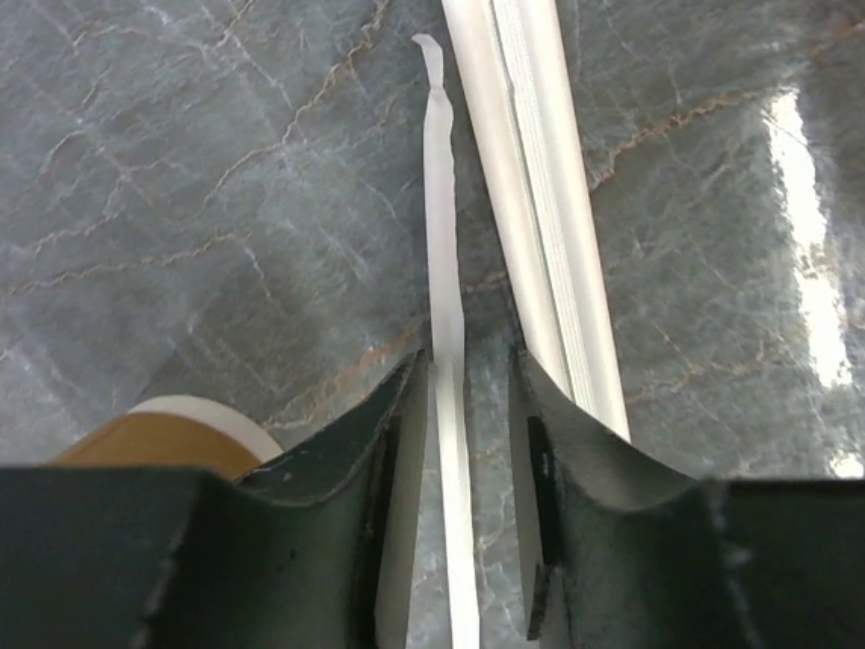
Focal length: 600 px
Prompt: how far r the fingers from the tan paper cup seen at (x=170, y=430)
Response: It's 8.1 centimetres.

